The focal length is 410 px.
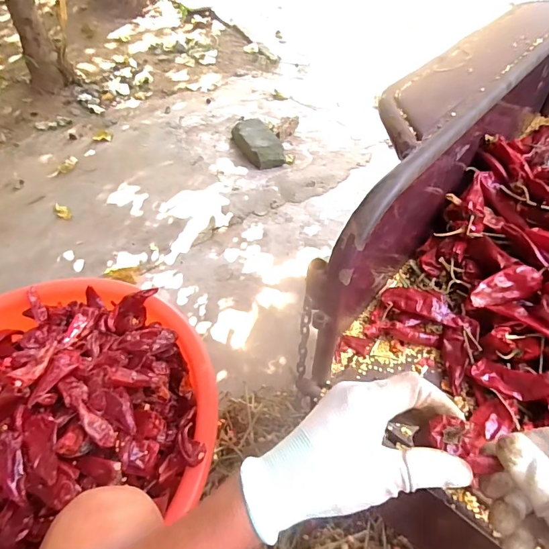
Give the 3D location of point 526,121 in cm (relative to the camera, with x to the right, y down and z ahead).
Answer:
(49.7, -30.1, 80.7)

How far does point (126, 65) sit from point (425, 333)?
1822 millimetres

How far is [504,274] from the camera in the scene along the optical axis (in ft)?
1.475

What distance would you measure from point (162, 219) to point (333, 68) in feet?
3.891

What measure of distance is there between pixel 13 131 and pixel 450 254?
1555 mm

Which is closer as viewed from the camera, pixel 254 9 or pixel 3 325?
pixel 3 325

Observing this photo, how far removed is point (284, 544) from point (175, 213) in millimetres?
857

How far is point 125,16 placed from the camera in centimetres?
208.8

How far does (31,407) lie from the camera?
0.534 meters

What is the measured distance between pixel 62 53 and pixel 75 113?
0.243 m

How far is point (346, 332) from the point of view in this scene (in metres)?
0.489

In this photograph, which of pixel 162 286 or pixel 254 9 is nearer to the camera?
pixel 162 286

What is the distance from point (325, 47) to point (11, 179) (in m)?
1.487

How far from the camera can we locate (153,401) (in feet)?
2.068

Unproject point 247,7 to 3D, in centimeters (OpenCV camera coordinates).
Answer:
(-14.3, -140.2, 214.4)

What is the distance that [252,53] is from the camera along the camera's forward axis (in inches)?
72.36

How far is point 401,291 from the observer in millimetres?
490

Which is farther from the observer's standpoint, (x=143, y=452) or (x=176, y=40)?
(x=176, y=40)

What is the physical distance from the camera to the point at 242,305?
102.5 cm

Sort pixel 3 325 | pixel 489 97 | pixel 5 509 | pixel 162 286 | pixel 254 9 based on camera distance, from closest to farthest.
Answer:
pixel 489 97, pixel 5 509, pixel 3 325, pixel 162 286, pixel 254 9

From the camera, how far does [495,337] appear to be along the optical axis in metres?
0.418

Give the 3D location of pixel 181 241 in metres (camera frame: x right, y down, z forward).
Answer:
(-0.258, -0.092, 1.137)

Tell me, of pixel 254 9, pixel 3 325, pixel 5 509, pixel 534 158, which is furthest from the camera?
pixel 254 9
